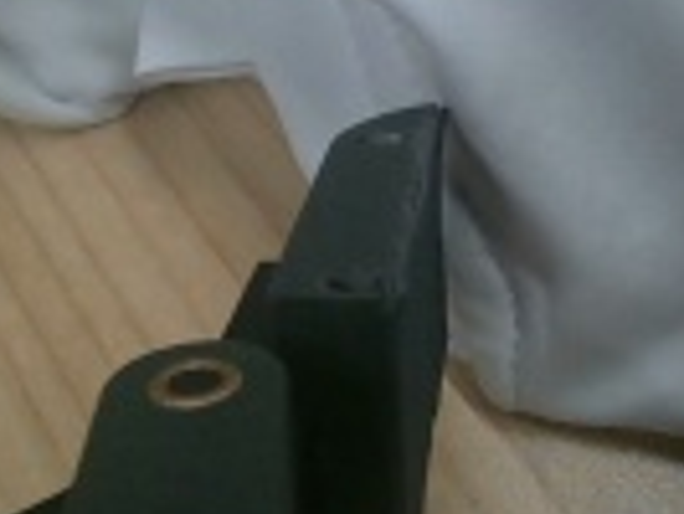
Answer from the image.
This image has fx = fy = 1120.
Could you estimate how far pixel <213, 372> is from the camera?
Roughly 6.8 centimeters
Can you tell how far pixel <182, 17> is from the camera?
Roughly 12.1 centimeters
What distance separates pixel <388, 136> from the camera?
Roughly 8.6 centimeters
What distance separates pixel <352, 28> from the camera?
Roughly 9.6 centimeters
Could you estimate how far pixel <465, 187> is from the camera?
Roughly 9.2 centimeters
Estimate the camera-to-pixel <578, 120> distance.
Roughly 8.4 centimeters
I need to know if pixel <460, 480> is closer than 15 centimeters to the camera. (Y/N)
Y
